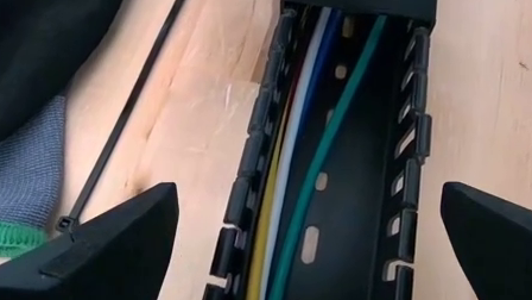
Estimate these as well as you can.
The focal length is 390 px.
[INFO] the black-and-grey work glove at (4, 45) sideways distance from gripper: Left by 133 mm.
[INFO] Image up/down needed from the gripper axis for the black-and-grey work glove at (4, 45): Up.
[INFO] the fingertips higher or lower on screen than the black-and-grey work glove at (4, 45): Lower.
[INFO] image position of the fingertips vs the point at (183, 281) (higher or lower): Higher.
